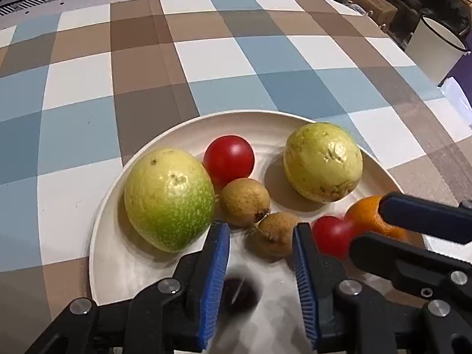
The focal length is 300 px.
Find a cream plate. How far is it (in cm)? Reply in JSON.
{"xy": [112, 237], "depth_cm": 13.7}
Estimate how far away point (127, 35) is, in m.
0.268
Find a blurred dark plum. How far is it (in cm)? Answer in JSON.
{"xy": [239, 293], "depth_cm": 15.0}
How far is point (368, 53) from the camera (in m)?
0.350
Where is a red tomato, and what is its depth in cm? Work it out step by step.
Position in the image: (228, 157)
Endpoints: (220, 137), (237, 178)
Apparent size = √((237 − 220)² + (178 − 137)²) = 44 px
Actual size ≈ 2.6 cm
Depth = focal length × actual size / apparent size = 300 × 2.6 / 44 = 17.7 cm
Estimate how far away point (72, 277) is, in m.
0.133
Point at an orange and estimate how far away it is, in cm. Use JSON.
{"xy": [366, 214], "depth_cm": 16.3}
